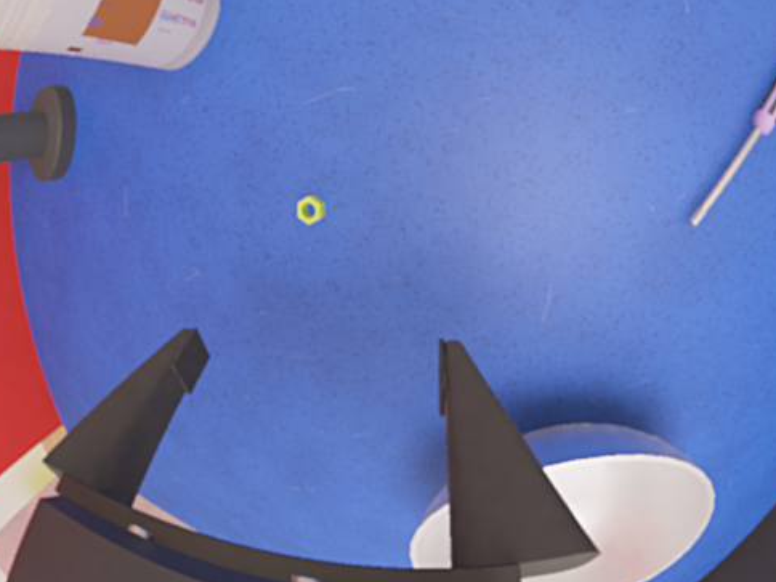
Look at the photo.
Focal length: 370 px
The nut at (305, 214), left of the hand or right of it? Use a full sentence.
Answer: For alignment with the nut at (305, 214), the direction of travel is left.
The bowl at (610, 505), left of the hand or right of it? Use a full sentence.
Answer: For alignment with the bowl at (610, 505), the direction of travel is right.
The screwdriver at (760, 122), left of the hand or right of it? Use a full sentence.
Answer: For alignment with the screwdriver at (760, 122), the direction of travel is right.
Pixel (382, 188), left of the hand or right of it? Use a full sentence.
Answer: For alignment with pixel (382, 188), the direction of travel is right.
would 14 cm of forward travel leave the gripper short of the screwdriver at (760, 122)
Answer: No.
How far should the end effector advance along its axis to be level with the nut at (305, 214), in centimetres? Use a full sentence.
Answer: The gripper's remaining advance to be level with the nut at (305, 214) is 10.3 cm.
